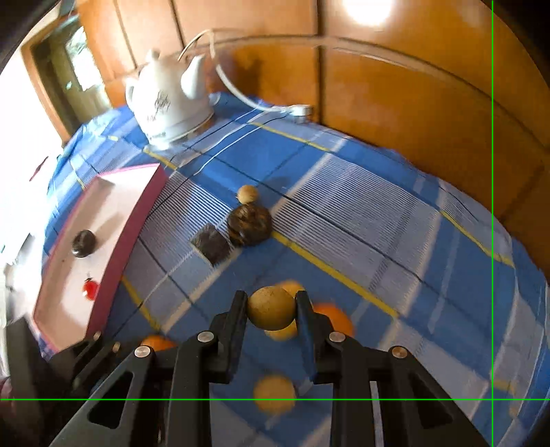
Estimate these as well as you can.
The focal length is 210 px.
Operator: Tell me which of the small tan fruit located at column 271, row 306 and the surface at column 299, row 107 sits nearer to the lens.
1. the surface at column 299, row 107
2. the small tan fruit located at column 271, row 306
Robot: 2. the small tan fruit located at column 271, row 306
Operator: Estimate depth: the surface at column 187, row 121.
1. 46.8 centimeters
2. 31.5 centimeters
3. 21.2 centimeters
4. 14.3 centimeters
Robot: 2. 31.5 centimeters
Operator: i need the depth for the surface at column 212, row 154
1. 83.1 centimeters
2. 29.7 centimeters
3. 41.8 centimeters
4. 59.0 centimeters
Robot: 2. 29.7 centimeters
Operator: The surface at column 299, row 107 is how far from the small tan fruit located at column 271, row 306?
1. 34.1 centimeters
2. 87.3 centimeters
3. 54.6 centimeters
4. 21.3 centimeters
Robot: 1. 34.1 centimeters
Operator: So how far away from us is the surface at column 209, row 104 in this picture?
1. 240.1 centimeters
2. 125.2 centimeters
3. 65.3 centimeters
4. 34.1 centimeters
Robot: 4. 34.1 centimeters
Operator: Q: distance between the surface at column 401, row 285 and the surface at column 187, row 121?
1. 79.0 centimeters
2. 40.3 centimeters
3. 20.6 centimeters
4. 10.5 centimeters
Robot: 2. 40.3 centimeters
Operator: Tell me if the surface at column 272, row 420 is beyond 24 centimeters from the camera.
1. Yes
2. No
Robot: 2. No
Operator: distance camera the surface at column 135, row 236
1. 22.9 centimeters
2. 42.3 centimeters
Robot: 1. 22.9 centimeters
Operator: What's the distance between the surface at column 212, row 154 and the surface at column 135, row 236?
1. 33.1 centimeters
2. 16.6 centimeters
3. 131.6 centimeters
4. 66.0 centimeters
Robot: 2. 16.6 centimeters
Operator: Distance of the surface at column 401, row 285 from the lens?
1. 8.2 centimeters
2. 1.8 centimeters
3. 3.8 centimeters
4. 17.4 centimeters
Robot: 4. 17.4 centimeters
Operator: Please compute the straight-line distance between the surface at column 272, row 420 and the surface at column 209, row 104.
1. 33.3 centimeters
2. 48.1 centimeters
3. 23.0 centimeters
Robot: 2. 48.1 centimeters
